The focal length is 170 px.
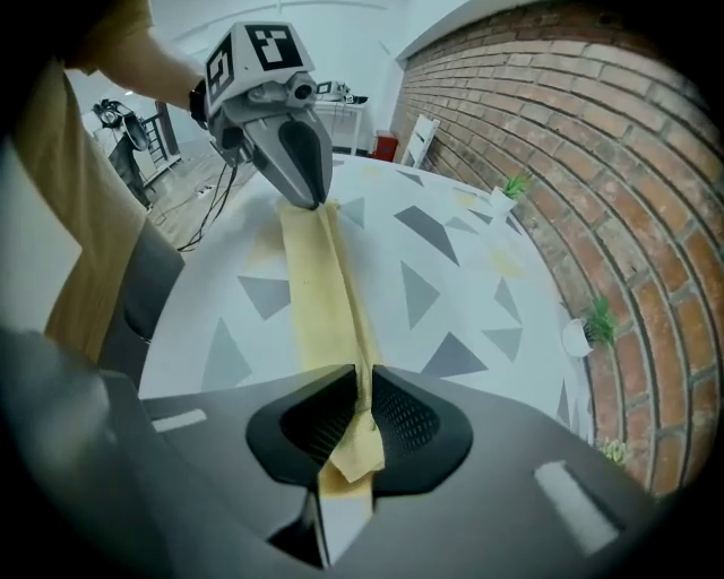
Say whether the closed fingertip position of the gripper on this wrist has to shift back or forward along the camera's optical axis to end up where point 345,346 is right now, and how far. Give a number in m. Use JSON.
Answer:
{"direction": "forward", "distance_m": 0.030}

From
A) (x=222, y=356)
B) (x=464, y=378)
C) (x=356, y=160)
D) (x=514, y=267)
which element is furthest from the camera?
(x=356, y=160)

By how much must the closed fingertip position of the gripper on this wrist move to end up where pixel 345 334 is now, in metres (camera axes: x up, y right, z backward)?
(0.010, -0.009, -0.030)

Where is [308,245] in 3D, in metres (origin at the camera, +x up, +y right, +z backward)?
(0.039, -0.059, -0.173)

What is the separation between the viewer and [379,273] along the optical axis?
178 millimetres

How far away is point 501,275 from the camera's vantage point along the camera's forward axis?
0.712 ft

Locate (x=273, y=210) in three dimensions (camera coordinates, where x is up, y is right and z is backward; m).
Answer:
(0.097, -0.123, -0.204)

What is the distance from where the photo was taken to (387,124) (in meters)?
1.749

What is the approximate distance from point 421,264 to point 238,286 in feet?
0.651

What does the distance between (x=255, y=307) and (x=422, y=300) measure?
160 millimetres

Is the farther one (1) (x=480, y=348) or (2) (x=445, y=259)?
(2) (x=445, y=259)

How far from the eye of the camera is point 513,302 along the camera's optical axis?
0.192 metres

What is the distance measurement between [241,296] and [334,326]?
91 millimetres

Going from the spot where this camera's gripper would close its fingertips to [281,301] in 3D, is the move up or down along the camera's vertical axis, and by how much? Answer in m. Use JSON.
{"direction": "up", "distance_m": 0.036}

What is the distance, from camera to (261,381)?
0.105 metres

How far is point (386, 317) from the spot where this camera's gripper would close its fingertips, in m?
0.057

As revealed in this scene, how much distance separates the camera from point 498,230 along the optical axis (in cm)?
29.2

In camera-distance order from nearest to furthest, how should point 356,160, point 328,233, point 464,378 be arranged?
point 464,378 → point 328,233 → point 356,160

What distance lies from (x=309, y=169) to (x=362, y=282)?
14.4 cm

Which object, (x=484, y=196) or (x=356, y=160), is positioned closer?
(x=356, y=160)

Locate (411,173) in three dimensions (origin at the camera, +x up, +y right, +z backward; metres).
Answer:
(0.253, 0.109, -0.349)

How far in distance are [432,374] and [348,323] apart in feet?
0.278

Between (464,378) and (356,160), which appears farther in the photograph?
(356,160)

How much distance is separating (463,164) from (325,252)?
713 mm

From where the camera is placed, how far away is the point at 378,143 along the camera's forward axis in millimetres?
1442

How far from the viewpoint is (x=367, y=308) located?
15.4 cm

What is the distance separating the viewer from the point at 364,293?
162 mm
